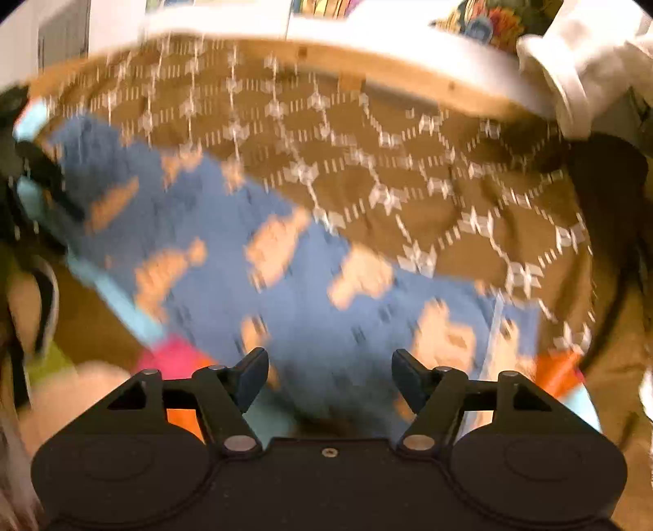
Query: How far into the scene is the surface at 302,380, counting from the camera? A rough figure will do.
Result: The camera sees the surface at 302,380 at a depth of 8 in.
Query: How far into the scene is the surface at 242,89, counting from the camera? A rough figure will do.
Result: The camera sees the surface at 242,89 at a depth of 17 in.
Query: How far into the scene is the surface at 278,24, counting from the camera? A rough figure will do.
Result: The camera sees the surface at 278,24 at a depth of 19 in.
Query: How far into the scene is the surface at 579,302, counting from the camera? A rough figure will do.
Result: The camera sees the surface at 579,302 at a depth of 7 in.
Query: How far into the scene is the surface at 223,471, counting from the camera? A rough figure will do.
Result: The camera sees the surface at 223,471 at a depth of 2 in.
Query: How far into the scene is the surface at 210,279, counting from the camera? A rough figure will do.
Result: The camera sees the surface at 210,279 at a depth of 10 in.
